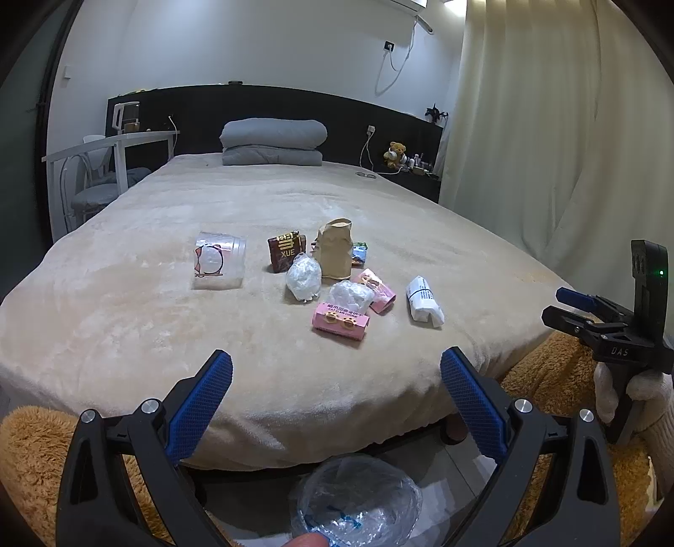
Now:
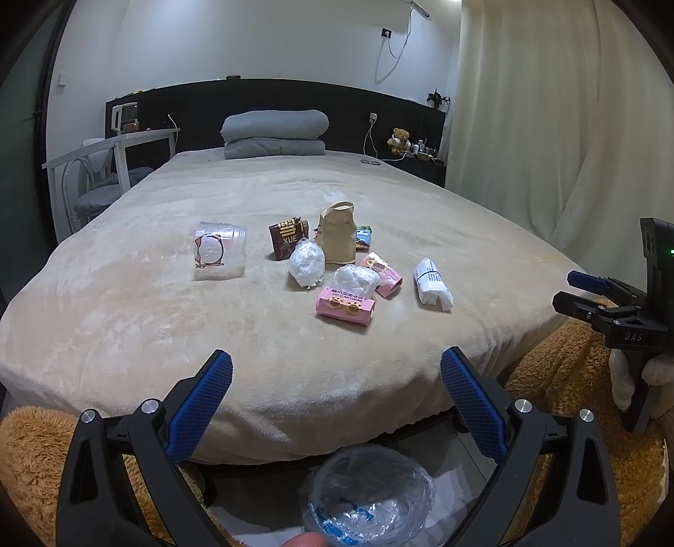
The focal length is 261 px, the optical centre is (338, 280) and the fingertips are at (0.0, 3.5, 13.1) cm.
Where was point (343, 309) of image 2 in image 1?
[339, 324]
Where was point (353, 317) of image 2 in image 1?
[348, 332]
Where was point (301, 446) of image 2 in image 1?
[294, 454]
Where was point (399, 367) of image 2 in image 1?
[392, 380]
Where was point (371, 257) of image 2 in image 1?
[366, 273]
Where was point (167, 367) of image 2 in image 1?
[167, 374]
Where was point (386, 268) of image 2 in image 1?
[380, 284]
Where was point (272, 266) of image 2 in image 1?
[269, 279]
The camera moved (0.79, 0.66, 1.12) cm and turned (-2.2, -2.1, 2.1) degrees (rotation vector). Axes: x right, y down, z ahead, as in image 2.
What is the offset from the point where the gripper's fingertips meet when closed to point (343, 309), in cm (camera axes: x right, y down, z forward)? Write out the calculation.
Match in image 1: (339, 324)
Lens distortion: small
Without the rotation = (339, 324) rotated by (2.2, 2.1, -2.1) degrees = (350, 314)
Shift in x = 350 - 343 = 7 px, too small to triangulate
Depth by eye ≈ 29.2 cm
Right of the camera = (x - centre x) × depth / focal length = (343 - 338) × 29.2 / 261 = 0.6 cm
Down from the camera = (y - centre y) × depth / focal length = (309 - 280) × 29.2 / 261 = 3.2 cm
Offset = (right, down, depth) - fingertips = (0.6, 3.2, 29.2) - (0.0, 3.5, 13.1) = (0.6, -0.3, 16.1) cm
If I closed now, would that point be between the fingertips? no
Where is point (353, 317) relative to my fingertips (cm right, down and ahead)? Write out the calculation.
Match in image 1: (348, 332)
Lens distortion: small
Without the rotation = (348, 332) rotated by (2.2, 2.1, -2.1) degrees = (359, 321)
Shift in x = 359 - 353 = 6 px, too small to triangulate
Depth by eye ≈ 29.3 cm
Right of the camera = (x - centre x) × depth / focal length = (353 - 338) × 29.3 / 261 = 1.7 cm
Down from the camera = (y - centre y) × depth / focal length = (317 - 280) × 29.3 / 261 = 4.2 cm
Offset = (right, down, depth) - fingertips = (1.7, 4.2, 29.3) - (0.0, 3.5, 13.1) = (1.7, 0.7, 16.2) cm
If I closed now, would that point be between the fingertips? no
